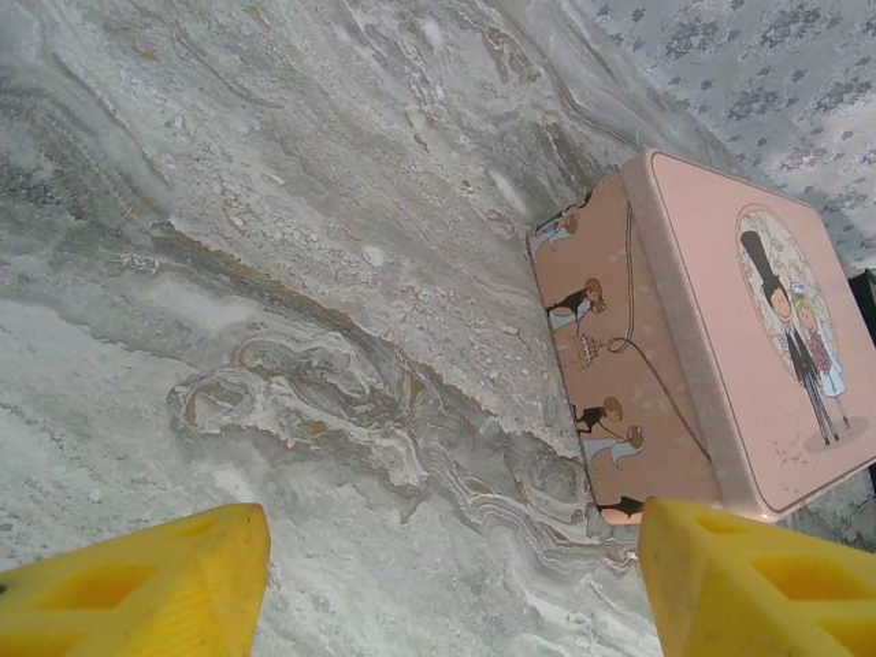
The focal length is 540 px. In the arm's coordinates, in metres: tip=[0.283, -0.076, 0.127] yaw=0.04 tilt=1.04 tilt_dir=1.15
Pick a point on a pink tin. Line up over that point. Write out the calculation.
Pink tin: at (716, 355)
Going straight down, the gripper lands at: (243, 553)
Gap right in the image ≈ 0.166 m
Gap up in the image ≈ 0.082 m
Image right, in the arm's axes = (cos(yaw), sin(yaw)) = (cos(0.04), sin(0.04)) = (0.999, 0.040)
Image up, in the arm's axes = (-sin(yaw), cos(yaw)) = (-0.040, 0.999)
Move = gap right × image right + gap up × image up = 0.166 × (0.999, 0.040) + 0.082 × (-0.040, 0.999) = (0.163, 0.089) m
Goal = tip + move = (0.283, -0.076) + (0.163, 0.089) = (0.446, 0.013) m
Length of the move = √(0.163² + 0.089²) = 0.186 m
Lined up before moving (within 0.02 m)? 0.186 ≥ 0.02, so no
